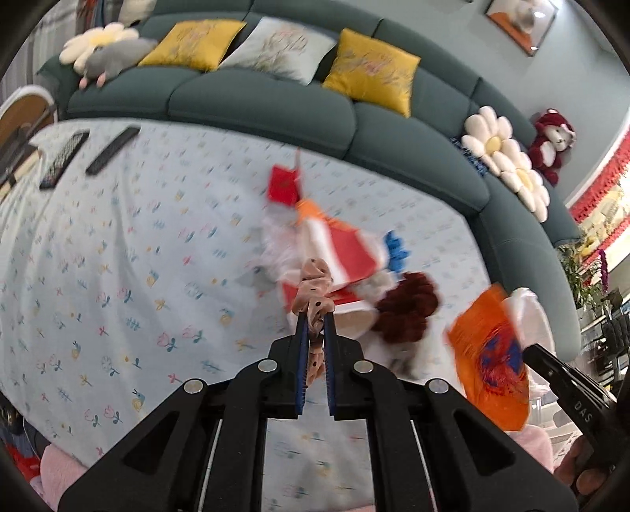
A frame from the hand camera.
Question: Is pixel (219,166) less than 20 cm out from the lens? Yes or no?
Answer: No.

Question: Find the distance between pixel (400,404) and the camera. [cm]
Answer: 5.8 cm.

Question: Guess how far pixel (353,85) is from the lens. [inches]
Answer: 35.9 in.

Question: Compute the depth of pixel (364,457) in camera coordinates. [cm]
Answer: 19.1 cm.

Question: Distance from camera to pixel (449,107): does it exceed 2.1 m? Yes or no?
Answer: No.

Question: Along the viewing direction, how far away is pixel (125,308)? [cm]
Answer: 20.1 cm.

